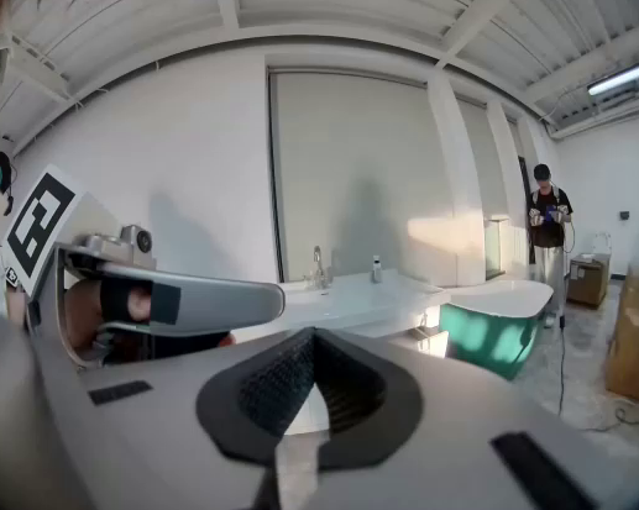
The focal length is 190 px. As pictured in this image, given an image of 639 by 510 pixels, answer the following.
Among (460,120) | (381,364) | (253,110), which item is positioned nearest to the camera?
(381,364)

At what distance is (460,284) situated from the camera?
1404 mm

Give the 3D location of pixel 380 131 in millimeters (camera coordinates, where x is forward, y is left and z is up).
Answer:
(1242, -479, 968)

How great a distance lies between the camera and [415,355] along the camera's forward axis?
0.07 meters

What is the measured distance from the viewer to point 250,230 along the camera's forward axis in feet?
3.37

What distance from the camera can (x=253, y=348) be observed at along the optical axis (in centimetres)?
8.3

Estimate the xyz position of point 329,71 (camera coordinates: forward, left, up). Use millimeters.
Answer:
(1120, -77, 1512)

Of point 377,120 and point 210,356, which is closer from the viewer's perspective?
point 210,356

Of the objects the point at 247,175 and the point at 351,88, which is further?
the point at 351,88

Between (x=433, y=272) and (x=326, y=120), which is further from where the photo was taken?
(x=433, y=272)

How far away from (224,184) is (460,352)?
162.2 cm

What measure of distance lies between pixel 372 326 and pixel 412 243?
0.89 m

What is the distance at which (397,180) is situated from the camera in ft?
4.21

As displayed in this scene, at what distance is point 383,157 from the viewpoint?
125.8 cm

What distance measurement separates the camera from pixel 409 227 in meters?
1.32

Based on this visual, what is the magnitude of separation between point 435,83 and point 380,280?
1895mm

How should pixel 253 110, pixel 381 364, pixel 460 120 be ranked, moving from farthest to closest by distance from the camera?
pixel 460 120, pixel 253 110, pixel 381 364

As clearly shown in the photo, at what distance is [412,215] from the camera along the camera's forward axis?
131.7 cm

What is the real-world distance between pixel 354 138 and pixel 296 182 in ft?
1.84

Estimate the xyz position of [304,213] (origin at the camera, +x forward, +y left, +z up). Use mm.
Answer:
(1205, 99, 278)

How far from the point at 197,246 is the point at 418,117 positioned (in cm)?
201.0

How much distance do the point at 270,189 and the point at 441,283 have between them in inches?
59.45

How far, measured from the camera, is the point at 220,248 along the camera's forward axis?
101.6 centimetres
